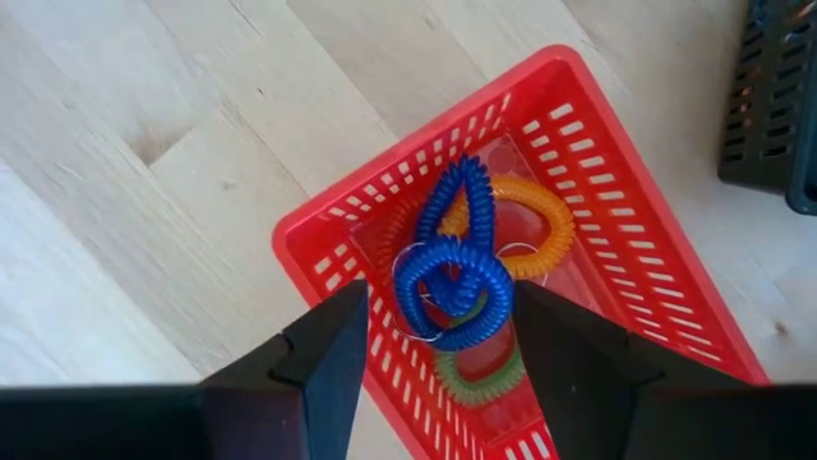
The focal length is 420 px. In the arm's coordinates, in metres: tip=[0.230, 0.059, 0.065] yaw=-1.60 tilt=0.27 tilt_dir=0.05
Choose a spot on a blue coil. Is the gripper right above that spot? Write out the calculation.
Blue coil: at (455, 276)
Spot straight below the gripper: (437, 269)
Error right in the image ≈ 0.007 m
Error up in the image ≈ -0.004 m
Image right, in the arm's axes = (cos(yaw), sin(yaw)) = (cos(-1.60), sin(-1.60)) = (-0.029, -1.000)
Image up, in the arm's axes = (-sin(yaw), cos(yaw)) = (1.000, -0.029)
Move = error right × image right + error up × image up = 0.007 × (-0.029, -1.000) + (-0.004) × (1.000, -0.029) = (-0.004, -0.007) m
New position = tip + move = (0.230, 0.059) + (-0.004, -0.007) = (0.226, 0.052) m
Length of the move = √((-0.004)² + (-0.007)²) = 0.008 m
Lined up (within 0.02 m)? 0.008 < 0.02, so yes
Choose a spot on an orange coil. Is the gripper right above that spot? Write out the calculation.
Orange coil: at (543, 230)
Spot straight below the gripper: (437, 269)
Error right in the image ≈ 0.049 m
Error up in the image ≈ 0.012 m
Image right, in the arm's axes = (cos(yaw), sin(yaw)) = (cos(-1.60), sin(-1.60)) = (-0.029, -1.000)
Image up, in the arm's axes = (-sin(yaw), cos(yaw)) = (1.000, -0.029)
Move = error right × image right + error up × image up = 0.049 × (-0.029, -1.000) + 0.012 × (1.000, -0.029) = (0.011, -0.049) m
New position = tip + move = (0.230, 0.059) + (0.011, -0.049) = (0.241, 0.010) m
Length of the move = √(0.011² + (-0.049)²) = 0.050 m
Lined up (within 0.02 m)? 0.050 ≥ 0.02, so no
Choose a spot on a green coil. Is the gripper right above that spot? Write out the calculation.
Green coil: at (479, 371)
Spot straight below the gripper: (437, 269)
Error right in the image ≈ 0.022 m
Error up in the image ≈ -0.051 m
Image right, in the arm's axes = (cos(yaw), sin(yaw)) = (cos(-1.60), sin(-1.60)) = (-0.029, -1.000)
Image up, in the arm's axes = (-sin(yaw), cos(yaw)) = (1.000, -0.029)
Move = error right × image right + error up × image up = 0.022 × (-0.029, -1.000) + (-0.051) × (1.000, -0.029) = (-0.052, -0.021) m
New position = tip + move = (0.230, 0.059) + (-0.052, -0.021) = (0.178, 0.038) m
Length of the move = √((-0.052)² + (-0.021)²) = 0.056 m
Lined up (within 0.02 m)? 0.056 ≥ 0.02, so no
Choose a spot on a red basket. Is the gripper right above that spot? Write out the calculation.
Red basket: at (613, 192)
Spot straight below the gripper: (437, 269)
Error right in the image ≈ 0.061 m
Error up in the image ≈ 0.029 m
Image right, in the arm's axes = (cos(yaw), sin(yaw)) = (cos(-1.60), sin(-1.60)) = (-0.029, -1.000)
Image up, in the arm's axes = (-sin(yaw), cos(yaw)) = (1.000, -0.029)
Move = error right × image right + error up × image up = 0.061 × (-0.029, -1.000) + 0.029 × (1.000, -0.029) = (0.027, -0.062) m
New position = tip + move = (0.230, 0.059) + (0.027, -0.062) = (0.257, -0.003) m
Length of the move = √(0.027² + (-0.062)²) = 0.068 m
Lined up (within 0.02 m)? 0.068 ≥ 0.02, so no
